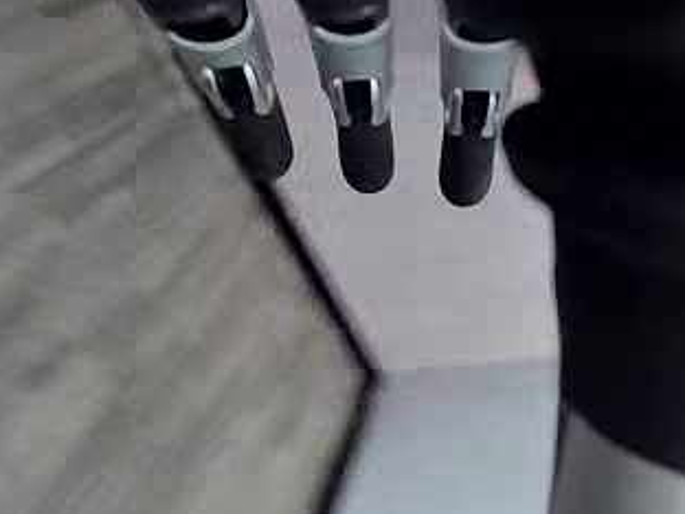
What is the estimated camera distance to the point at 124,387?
2.849 feet

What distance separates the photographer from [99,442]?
0.822m

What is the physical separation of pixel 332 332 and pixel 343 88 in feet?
3.978

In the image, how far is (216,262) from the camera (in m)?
1.068

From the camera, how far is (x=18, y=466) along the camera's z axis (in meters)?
0.732

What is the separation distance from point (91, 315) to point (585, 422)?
83.9 centimetres

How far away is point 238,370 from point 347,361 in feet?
1.155

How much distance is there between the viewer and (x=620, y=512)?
0.089 m

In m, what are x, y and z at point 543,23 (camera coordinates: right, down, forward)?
(0.016, -0.018, 0.052)

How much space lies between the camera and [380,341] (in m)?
1.406

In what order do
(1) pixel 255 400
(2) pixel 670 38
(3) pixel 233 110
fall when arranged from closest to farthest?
(2) pixel 670 38 < (3) pixel 233 110 < (1) pixel 255 400

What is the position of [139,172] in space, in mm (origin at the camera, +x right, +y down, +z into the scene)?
(-271, -113, 970)

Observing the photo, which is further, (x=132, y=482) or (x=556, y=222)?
(x=132, y=482)

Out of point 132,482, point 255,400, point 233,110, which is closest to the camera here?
point 233,110

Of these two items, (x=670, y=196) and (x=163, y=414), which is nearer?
(x=670, y=196)

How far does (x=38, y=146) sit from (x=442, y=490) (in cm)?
78.0

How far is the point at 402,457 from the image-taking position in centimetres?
119.0

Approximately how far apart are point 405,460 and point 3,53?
84.8 centimetres

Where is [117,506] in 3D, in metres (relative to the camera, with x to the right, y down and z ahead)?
(-0.267, 0.301, 0.819)

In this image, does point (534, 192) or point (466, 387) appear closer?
point (534, 192)

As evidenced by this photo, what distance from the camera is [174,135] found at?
3.447 feet

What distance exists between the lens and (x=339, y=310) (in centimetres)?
138.2

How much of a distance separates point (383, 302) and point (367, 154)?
115.7cm
